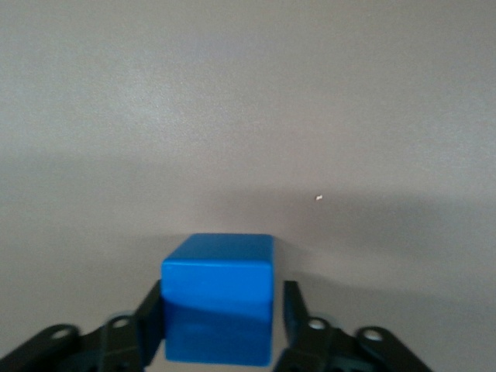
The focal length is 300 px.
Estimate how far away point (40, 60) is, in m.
0.176
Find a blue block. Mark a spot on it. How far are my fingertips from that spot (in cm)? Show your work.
Where the fingertips would meet: at (230, 296), depth ≈ 16.4 cm
Blue block: at (218, 297), depth ≈ 12.5 cm
Ahead = object depth − fingertip depth = 12.5 − 16.4 = -3.9 cm
Right of the fingertips ≈ -0.2 cm
Down from the fingertips ≈ -1.3 cm
Total distance = √(ahead² + right² + down²) = √((-3.9)² + (-0.2)² + (-1.3)²) = 4.1 cm
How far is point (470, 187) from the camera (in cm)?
16.3
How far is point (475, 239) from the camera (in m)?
0.165
